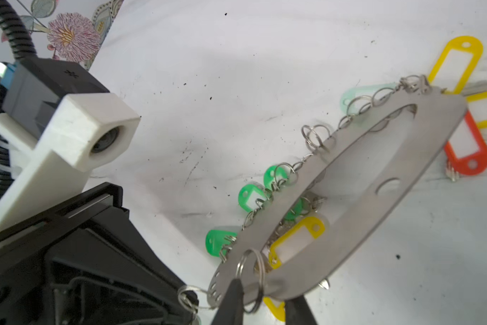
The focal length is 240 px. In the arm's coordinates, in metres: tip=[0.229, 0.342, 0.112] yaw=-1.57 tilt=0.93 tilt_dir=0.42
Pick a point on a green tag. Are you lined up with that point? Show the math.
Green tag: at (215, 241)
Spot straight below the gripper: (323, 274)
Error right in the image: about -0.101 m
Error up in the image: about 0.024 m
Image right, in the arm's axes = (cos(yaw), sin(yaw)) = (cos(-1.57), sin(-1.57)) = (0.001, -1.000)
Image up, in the arm's axes = (-sin(yaw), cos(yaw)) = (1.000, 0.001)
Move = error right * image right + error up * image up = -0.101 * (0.001, -1.000) + 0.024 * (1.000, 0.001) = (0.024, 0.101) m
New position = tip + move = (0.229, 0.342) + (0.024, 0.101) = (0.253, 0.443) m
Distance to move = sqrt(0.024^2 + 0.101^2) = 0.104 m
Lined up (within 0.02 m)? 0.104 >= 0.02, so no
